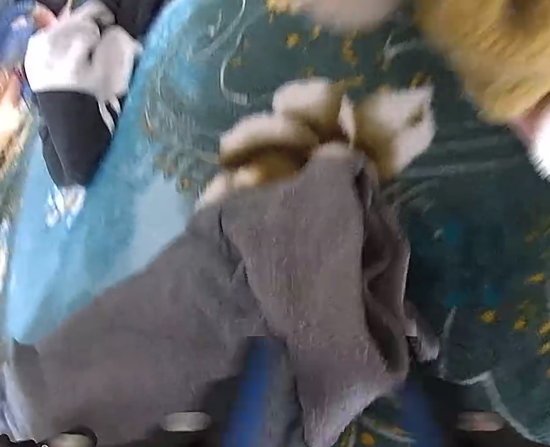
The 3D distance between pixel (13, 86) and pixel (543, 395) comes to 128.6 centimetres.
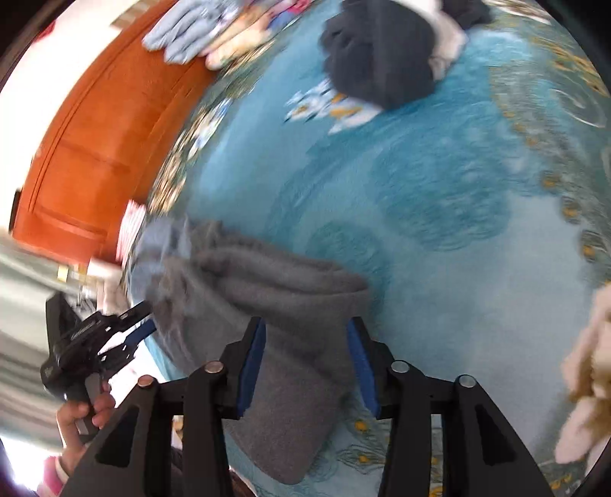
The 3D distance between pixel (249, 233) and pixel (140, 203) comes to 79.0 centimetres.
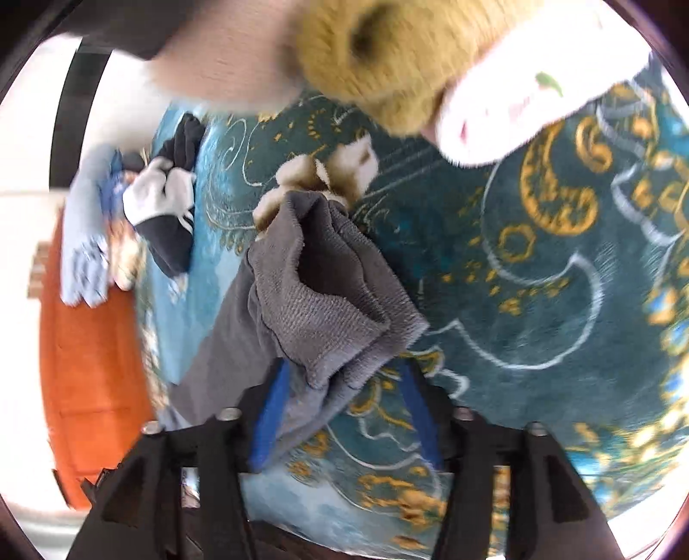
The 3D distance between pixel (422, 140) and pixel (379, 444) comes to 20.5 centimetres.
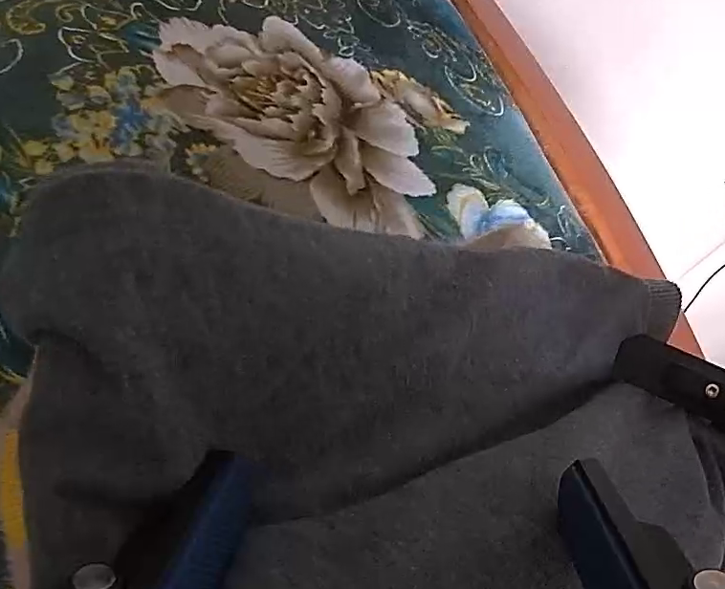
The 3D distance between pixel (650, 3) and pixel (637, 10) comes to 5.5 centimetres.
